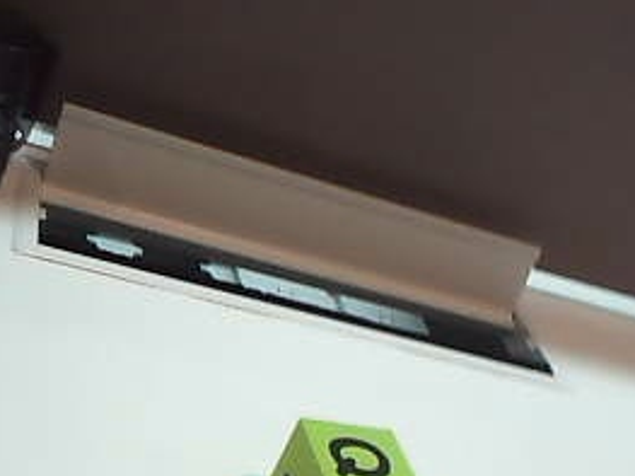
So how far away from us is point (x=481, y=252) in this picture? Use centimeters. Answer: around 82.9 cm
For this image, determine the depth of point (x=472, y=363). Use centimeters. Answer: around 74.7 cm
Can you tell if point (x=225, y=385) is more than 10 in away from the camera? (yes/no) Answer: yes
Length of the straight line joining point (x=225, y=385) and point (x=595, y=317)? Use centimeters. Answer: around 41.9 cm
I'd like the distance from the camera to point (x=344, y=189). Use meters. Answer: around 0.789 m
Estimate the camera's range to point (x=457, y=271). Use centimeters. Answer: around 83.1 cm
